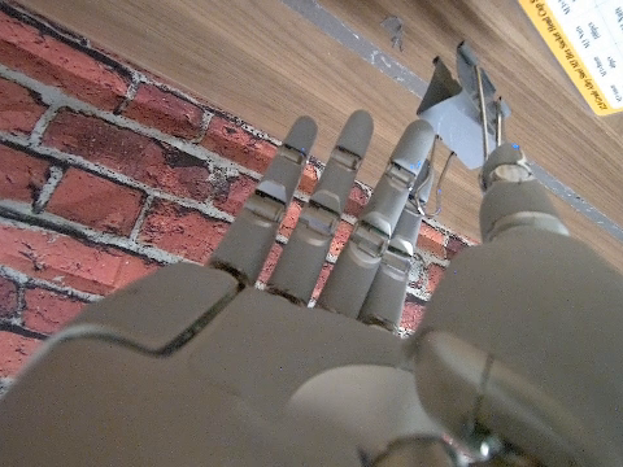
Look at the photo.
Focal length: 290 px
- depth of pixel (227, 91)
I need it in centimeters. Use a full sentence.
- From the lens, pixel (227, 91) is about 37.6 centimeters away.
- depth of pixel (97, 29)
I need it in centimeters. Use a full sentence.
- From the lens, pixel (97, 29) is about 35.9 centimeters away.
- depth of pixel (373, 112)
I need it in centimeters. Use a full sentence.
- From the lens, pixel (373, 112) is about 28.7 centimeters away.
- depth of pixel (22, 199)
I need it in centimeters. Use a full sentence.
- From the lens, pixel (22, 199) is about 37.4 centimeters away.
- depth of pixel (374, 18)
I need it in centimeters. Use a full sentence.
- From the lens, pixel (374, 18) is about 18.9 centimeters away.
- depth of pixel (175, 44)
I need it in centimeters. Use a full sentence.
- From the lens, pixel (175, 44) is about 32.4 centimeters away.
